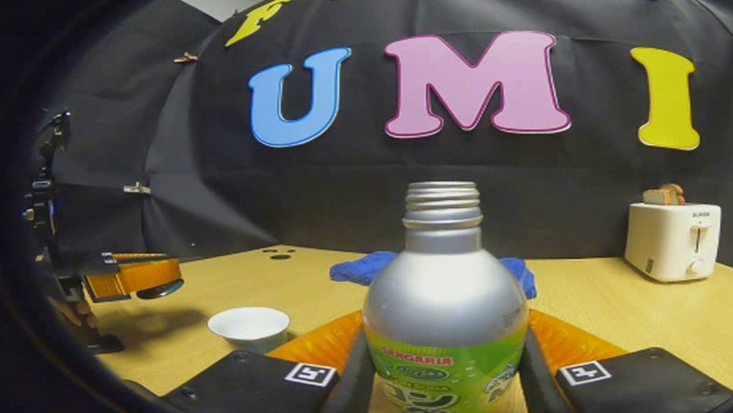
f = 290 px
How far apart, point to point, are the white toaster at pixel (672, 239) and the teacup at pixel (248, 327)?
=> 616 mm
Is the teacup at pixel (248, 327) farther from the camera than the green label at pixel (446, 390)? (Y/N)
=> Y
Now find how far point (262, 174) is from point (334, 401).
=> 743 mm
